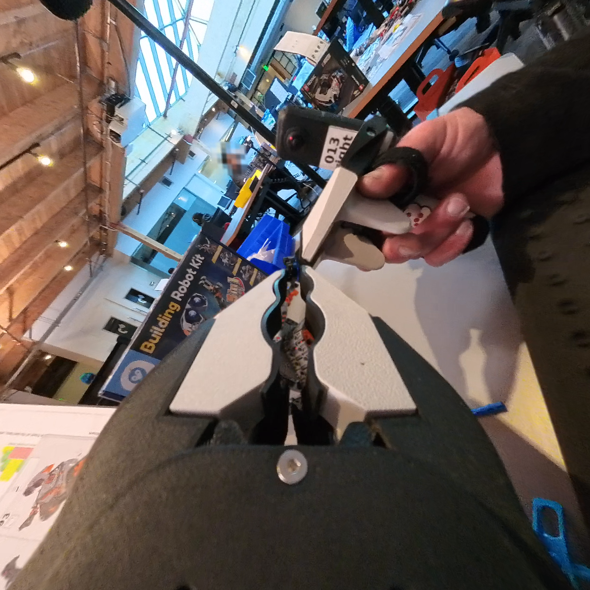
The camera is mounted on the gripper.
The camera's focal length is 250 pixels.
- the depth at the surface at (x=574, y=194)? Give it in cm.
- about 18.0 centimeters
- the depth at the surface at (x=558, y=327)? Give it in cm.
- about 15.3 centimeters
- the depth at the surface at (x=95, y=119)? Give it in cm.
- about 409.3 centimeters
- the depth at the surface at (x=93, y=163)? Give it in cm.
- about 495.3 centimeters
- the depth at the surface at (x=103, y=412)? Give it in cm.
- about 38.0 centimeters
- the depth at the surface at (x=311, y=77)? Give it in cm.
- about 143.7 centimeters
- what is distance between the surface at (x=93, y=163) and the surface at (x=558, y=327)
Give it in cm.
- about 690.1 centimeters
